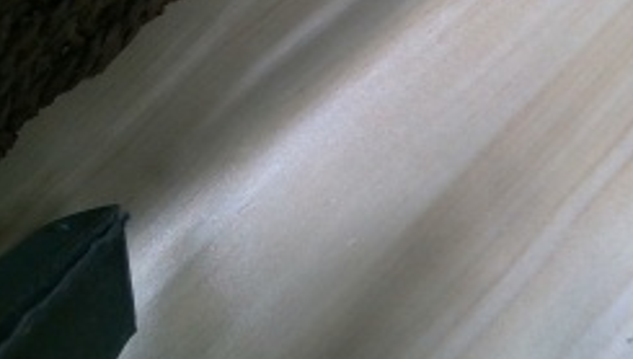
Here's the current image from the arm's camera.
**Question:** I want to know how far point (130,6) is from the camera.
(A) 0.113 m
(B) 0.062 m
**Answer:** (A)

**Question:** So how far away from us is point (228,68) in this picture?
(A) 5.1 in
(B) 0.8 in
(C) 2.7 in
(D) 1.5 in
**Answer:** (A)

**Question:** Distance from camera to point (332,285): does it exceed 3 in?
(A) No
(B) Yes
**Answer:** (B)

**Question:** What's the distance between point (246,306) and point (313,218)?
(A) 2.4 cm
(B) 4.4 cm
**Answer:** (A)

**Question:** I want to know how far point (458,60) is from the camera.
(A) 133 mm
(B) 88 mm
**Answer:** (A)

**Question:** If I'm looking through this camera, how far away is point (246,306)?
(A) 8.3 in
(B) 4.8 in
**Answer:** (B)

